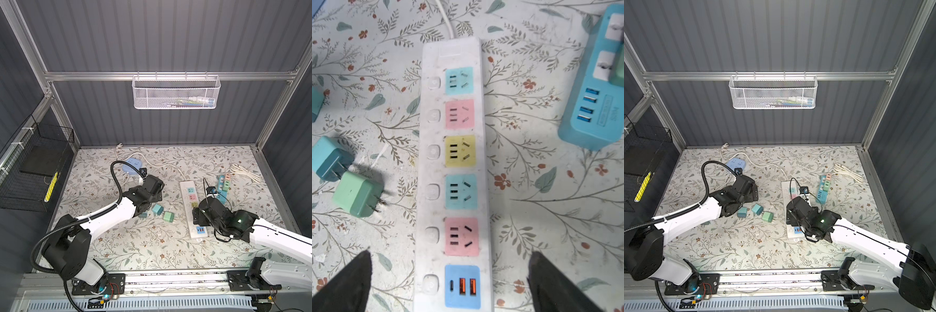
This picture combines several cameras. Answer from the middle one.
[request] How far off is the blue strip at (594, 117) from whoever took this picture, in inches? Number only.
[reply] 7.4
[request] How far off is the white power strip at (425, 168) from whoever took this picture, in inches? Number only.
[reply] 8.1
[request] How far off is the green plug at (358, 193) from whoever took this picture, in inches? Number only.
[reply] 8.5
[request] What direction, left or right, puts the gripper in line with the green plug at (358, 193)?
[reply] left
